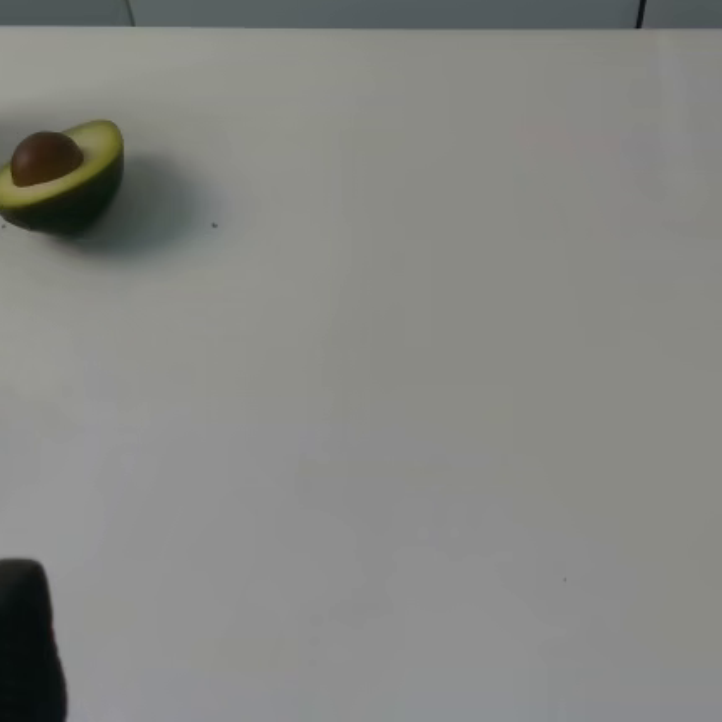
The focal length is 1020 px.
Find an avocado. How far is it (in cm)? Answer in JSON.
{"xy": [61, 178], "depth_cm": 45.7}
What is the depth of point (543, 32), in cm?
59.6
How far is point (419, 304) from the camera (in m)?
0.466
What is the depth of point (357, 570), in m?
0.381
